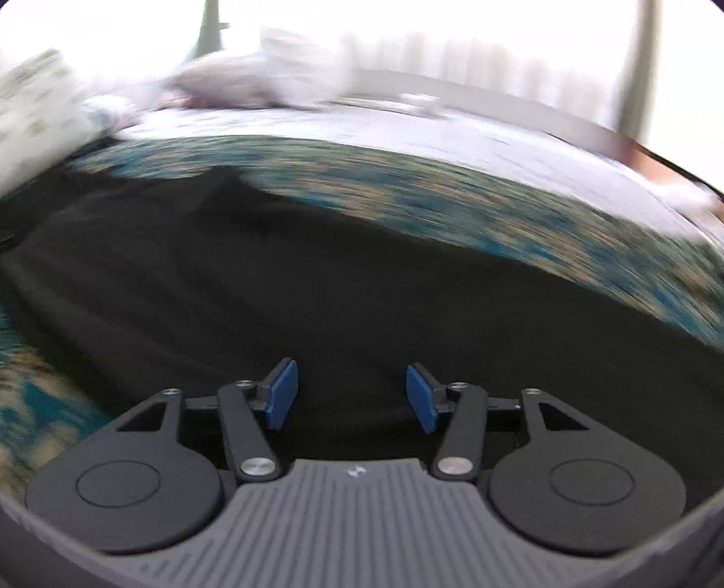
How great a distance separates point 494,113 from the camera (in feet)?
4.390

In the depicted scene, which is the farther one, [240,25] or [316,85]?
[240,25]

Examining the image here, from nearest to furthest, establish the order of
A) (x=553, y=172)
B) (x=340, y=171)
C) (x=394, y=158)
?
(x=340, y=171) → (x=394, y=158) → (x=553, y=172)

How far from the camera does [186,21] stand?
1.235 meters

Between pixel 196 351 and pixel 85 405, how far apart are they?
0.069 metres

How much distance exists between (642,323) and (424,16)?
1586mm

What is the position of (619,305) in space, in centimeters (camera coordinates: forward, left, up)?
(22.7, -22.4, -1.7)

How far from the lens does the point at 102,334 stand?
0.147 metres

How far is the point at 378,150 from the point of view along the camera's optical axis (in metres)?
0.534

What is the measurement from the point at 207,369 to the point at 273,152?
0.428 meters

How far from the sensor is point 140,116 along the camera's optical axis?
87.0 cm

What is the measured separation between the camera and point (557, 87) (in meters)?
1.178

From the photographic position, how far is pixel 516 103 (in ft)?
4.221

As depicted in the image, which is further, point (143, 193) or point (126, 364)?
point (143, 193)

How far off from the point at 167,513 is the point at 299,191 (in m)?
0.349

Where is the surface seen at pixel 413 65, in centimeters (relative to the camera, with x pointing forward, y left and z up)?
(131.4, -25.5, 102.6)

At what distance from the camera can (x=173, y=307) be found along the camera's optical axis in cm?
17.3

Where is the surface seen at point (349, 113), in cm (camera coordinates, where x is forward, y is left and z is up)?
(90.1, 2.7, 50.5)

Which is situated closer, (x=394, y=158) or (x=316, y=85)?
(x=394, y=158)

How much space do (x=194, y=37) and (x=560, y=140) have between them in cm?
186.8

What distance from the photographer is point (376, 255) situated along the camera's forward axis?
22.3 centimetres

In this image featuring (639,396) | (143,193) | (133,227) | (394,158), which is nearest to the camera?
(639,396)

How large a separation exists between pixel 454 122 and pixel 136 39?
1.500 m
